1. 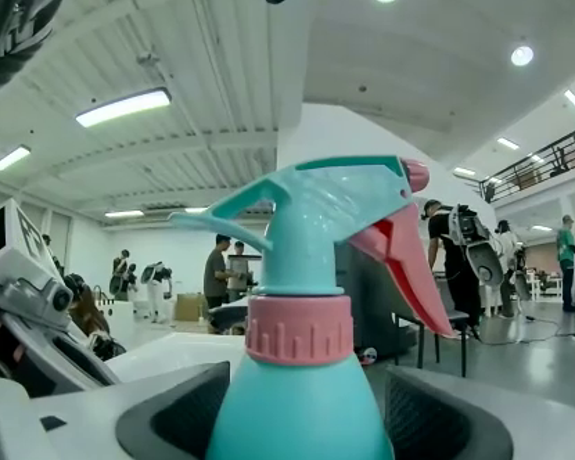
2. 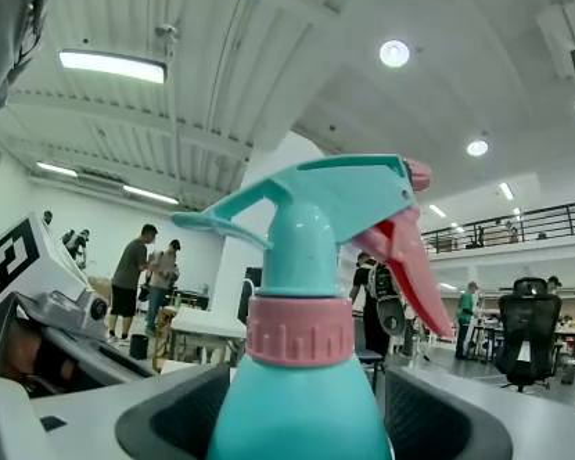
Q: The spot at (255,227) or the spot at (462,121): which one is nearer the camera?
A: That's the spot at (255,227).
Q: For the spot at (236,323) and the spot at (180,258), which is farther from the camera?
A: Looks like the spot at (180,258).
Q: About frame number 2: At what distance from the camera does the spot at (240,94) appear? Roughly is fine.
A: The spot at (240,94) sits about 201 centimeters away.
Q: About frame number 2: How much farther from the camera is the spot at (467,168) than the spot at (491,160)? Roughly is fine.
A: Roughly 63 centimeters.
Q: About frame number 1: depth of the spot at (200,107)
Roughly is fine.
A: Roughly 224 centimeters from the viewpoint.
